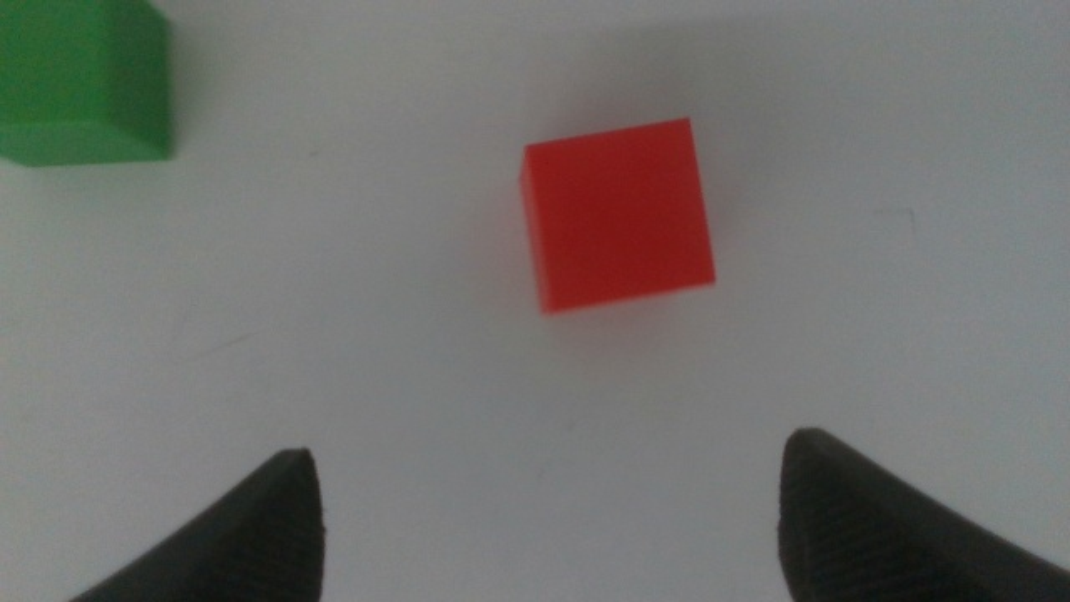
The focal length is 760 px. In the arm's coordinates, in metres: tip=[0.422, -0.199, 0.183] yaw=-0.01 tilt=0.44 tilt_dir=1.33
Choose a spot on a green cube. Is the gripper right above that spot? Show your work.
Green cube: at (84, 47)
Spot straight below the gripper: (505, 414)
Gap right in the image ≈ -0.121 m
Gap up in the image ≈ 0.114 m
Image right, in the arm's axes = (cos(yaw), sin(yaw)) = (cos(-0.01), sin(-0.01)) = (1.000, -0.010)
Image up, in the arm's axes = (-sin(yaw), cos(yaw)) = (0.010, 1.000)
Move = gap right * image right + gap up * image up = -0.121 * (1.000, -0.010) + 0.114 * (0.010, 1.000) = (-0.120, 0.115) m
New position = tip + move = (0.422, -0.199) + (-0.120, 0.115) = (0.302, -0.084) m
Distance to move = sqrt((-0.120)^2 + 0.115^2) = 0.166 m
Lined up (within 0.02 m)? 0.166 >= 0.02, so no
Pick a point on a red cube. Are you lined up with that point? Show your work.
Red cube: at (619, 228)
Spot straight below the gripper: (505, 414)
Gap right in the image ≈ 0.032 m
Gap up in the image ≈ 0.057 m
Image right, in the arm's axes = (cos(yaw), sin(yaw)) = (cos(-0.01), sin(-0.01)) = (1.000, -0.010)
Image up, in the arm's axes = (-sin(yaw), cos(yaw)) = (0.010, 1.000)
Move = gap right * image right + gap up * image up = 0.032 * (1.000, -0.010) + 0.057 * (0.010, 1.000) = (0.033, 0.057) m
New position = tip + move = (0.422, -0.199) + (0.033, 0.057) = (0.455, -0.142) m
Distance to move = sqrt(0.033^2 + 0.057^2) = 0.066 m
Lined up (within 0.02 m)? 0.066 >= 0.02, so no
